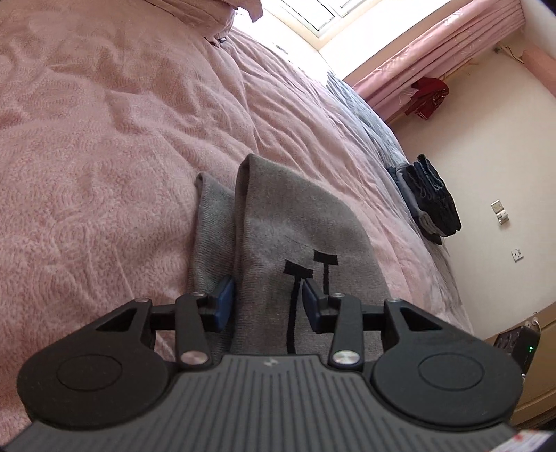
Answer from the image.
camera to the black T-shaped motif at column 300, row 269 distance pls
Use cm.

16.8 cm.

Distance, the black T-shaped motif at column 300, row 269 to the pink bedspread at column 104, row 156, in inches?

5.9 in.

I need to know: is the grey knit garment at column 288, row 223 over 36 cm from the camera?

Nope.

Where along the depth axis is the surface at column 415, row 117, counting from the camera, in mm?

2085 mm.

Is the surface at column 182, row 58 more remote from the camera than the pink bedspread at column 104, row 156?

Yep.

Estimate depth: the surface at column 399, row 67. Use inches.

62.6 in.

